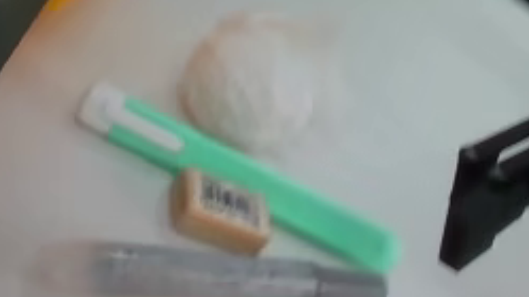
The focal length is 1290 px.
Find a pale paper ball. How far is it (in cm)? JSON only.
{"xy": [258, 83], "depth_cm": 46.1}
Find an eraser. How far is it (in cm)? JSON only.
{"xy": [224, 215], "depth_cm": 42.9}
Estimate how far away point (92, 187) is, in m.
0.42
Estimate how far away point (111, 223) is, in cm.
41.2
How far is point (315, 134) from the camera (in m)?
0.52
